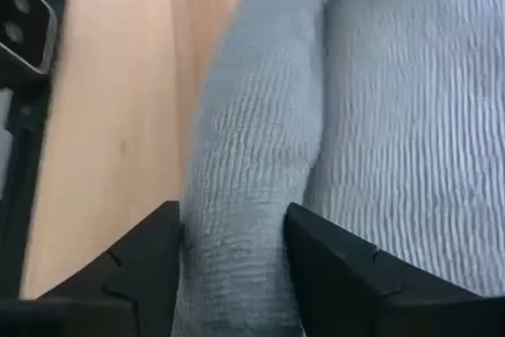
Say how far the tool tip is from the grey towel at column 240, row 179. about 1.7 centimetres
